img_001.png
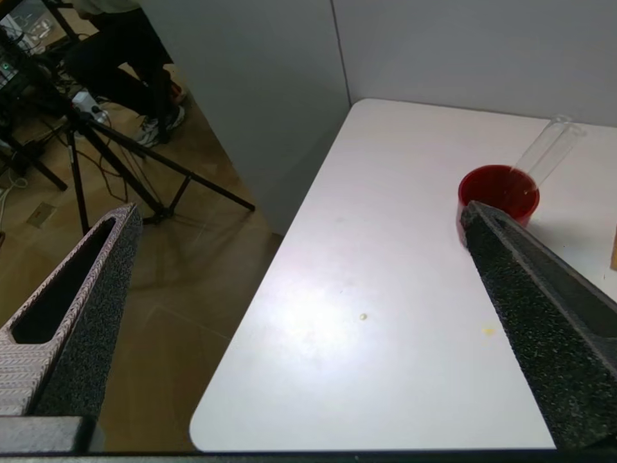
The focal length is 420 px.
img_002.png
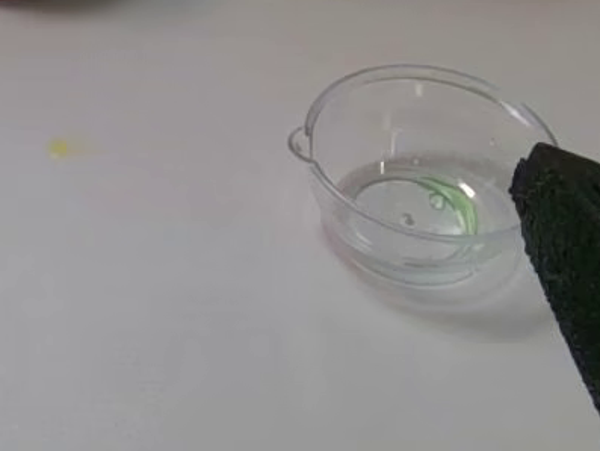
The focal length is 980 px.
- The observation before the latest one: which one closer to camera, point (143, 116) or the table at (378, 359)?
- The table at (378, 359)
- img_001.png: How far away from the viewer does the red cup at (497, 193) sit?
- 0.53 metres
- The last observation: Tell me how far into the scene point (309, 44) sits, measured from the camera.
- 0.47 metres
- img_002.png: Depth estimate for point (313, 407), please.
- 0.33 metres
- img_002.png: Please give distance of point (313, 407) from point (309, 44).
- 0.20 metres
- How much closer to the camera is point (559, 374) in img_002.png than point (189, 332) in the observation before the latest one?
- 1.06 metres
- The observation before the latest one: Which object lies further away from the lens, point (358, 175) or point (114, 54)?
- Point (114, 54)
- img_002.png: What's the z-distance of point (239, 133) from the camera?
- 0.42 metres
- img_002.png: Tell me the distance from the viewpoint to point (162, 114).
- 0.42 metres
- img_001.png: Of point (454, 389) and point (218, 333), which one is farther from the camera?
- Point (218, 333)
